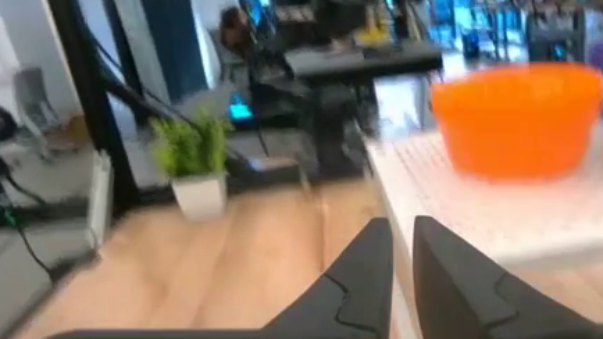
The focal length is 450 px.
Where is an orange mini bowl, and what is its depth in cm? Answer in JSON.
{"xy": [517, 113], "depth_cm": 28.1}
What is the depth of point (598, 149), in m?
0.34
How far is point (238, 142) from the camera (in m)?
1.04
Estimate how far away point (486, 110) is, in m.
0.29
